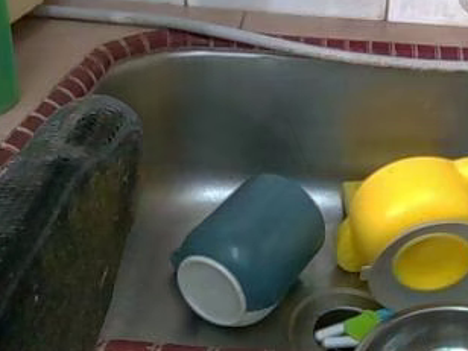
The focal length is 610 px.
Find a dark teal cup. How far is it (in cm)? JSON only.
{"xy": [251, 246], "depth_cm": 40.6}
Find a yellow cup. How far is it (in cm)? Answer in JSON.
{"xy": [417, 219], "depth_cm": 42.3}
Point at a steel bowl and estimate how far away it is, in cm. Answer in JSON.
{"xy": [456, 338], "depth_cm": 39.1}
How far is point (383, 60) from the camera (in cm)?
49.2
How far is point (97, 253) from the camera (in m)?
0.081
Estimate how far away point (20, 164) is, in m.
0.075
